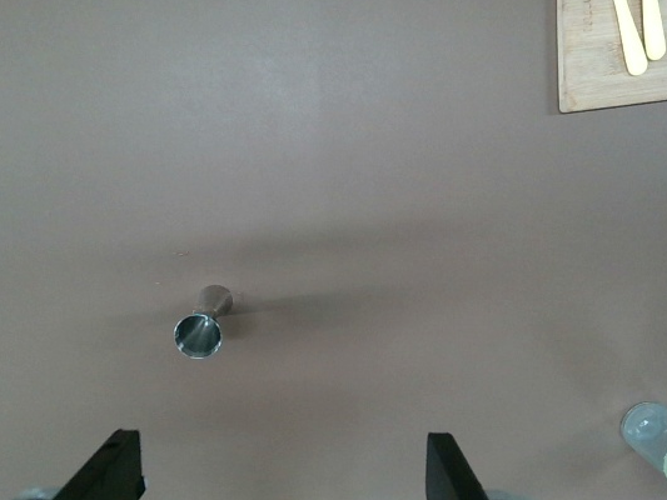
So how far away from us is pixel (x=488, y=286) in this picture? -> Approximately 62.5 centimeters.
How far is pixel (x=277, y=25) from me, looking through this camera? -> That's 53.2 centimeters.
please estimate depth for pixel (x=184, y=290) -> It's 58.8 centimeters away.
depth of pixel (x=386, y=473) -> The depth is 67.4 centimeters.
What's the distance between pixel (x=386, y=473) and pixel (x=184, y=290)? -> About 37.7 centimeters, straight-line.
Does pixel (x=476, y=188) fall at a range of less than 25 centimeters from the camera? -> no
